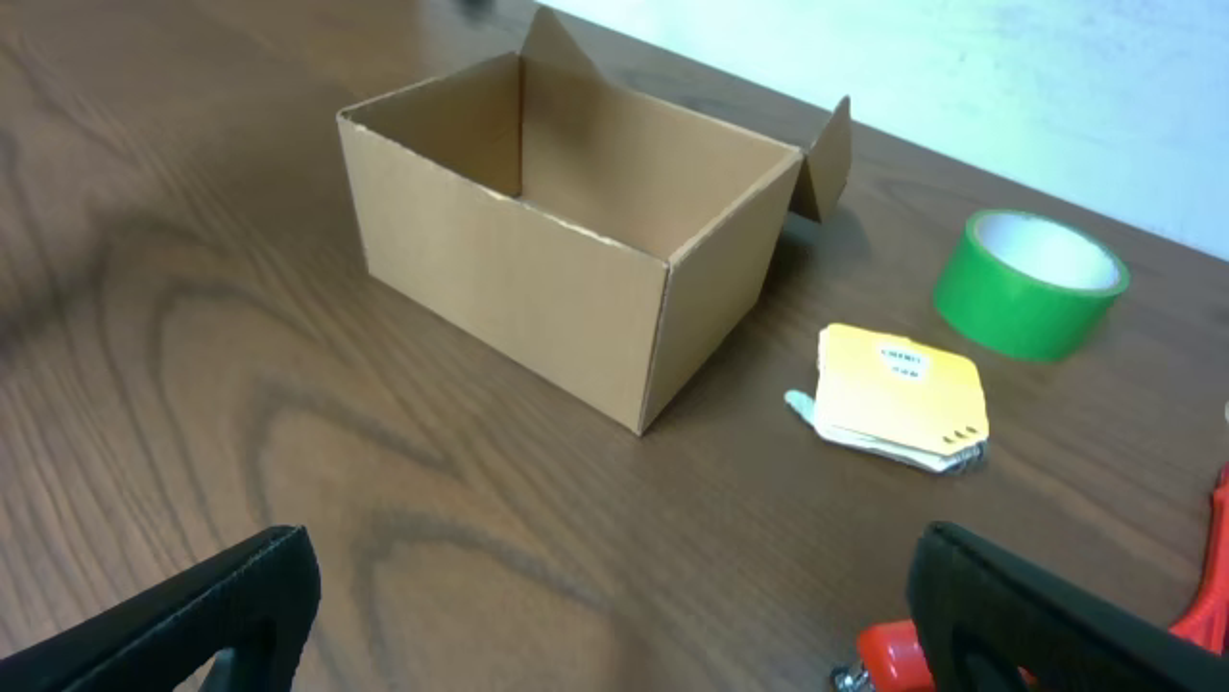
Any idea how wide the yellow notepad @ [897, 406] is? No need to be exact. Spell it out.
three inches
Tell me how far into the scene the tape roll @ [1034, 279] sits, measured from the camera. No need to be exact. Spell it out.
thirteen inches
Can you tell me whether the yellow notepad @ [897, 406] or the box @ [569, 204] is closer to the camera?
the yellow notepad
